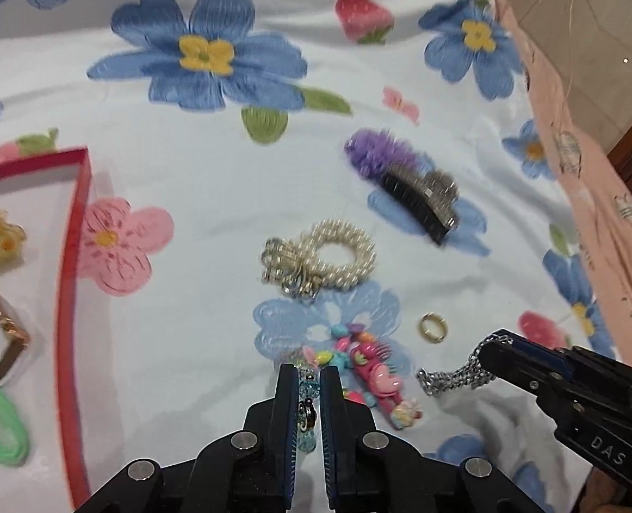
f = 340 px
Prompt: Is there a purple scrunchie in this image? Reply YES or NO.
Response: YES

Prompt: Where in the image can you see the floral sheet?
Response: x=214, y=162

